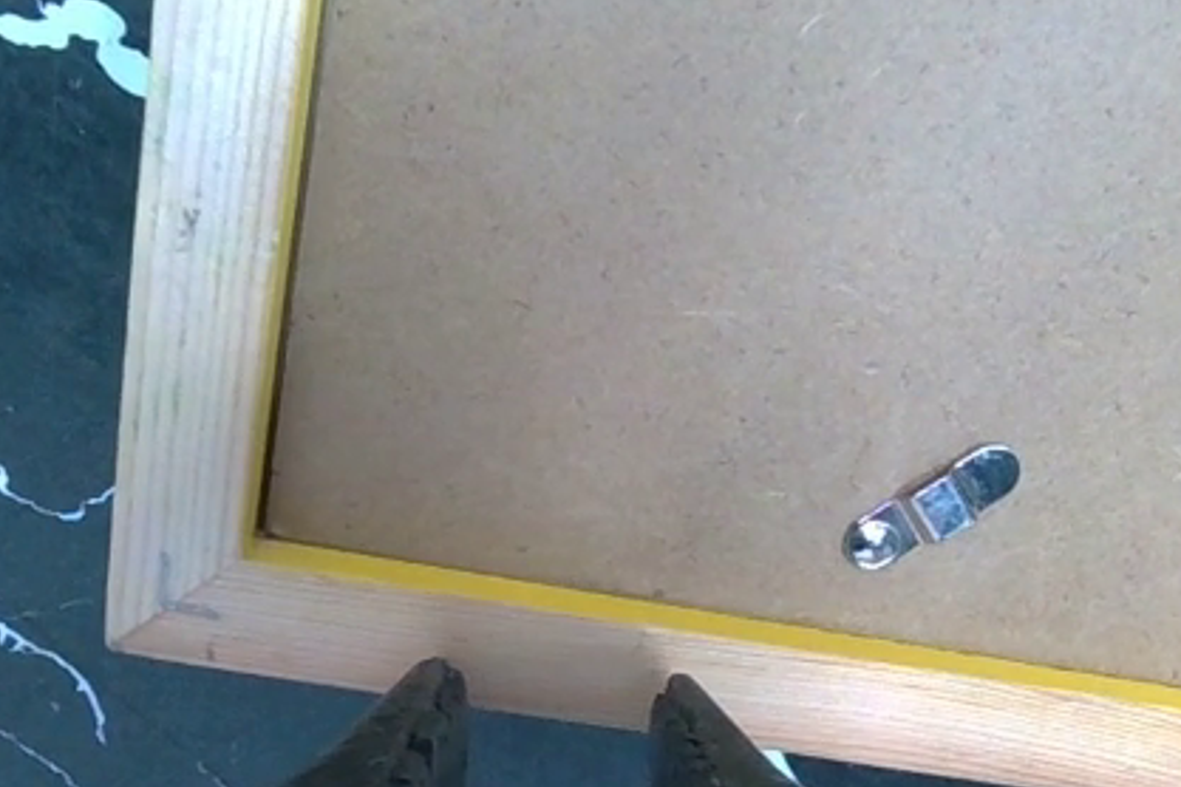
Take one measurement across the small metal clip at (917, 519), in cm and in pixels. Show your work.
True span ~ 2.4 cm
Edges: (848, 560), (1017, 461)
Span in the image = sqrt((1017 - 848)**2 + (560 - 461)**2) = 196 px
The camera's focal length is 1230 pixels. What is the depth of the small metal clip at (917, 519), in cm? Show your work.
Distance from the camera = focal length * true span / span in the image = 1230 * 2.4 / 196 = 15.1 cm
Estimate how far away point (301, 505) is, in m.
0.15
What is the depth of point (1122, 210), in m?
0.14
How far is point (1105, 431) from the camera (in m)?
0.15
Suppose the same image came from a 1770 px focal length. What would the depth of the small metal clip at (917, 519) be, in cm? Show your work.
Distance from the camera = focal length * true span / span in the image = 1770 * 2.4 / 196 = 21.7 cm
